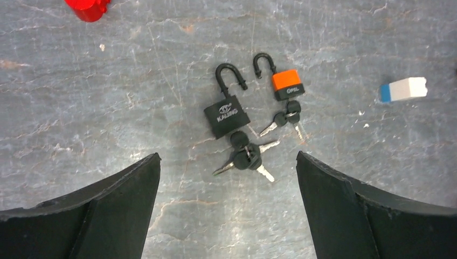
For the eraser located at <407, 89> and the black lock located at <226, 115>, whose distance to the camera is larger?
The eraser
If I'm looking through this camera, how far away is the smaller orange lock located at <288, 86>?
36.5 cm
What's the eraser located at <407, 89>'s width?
3.3 cm
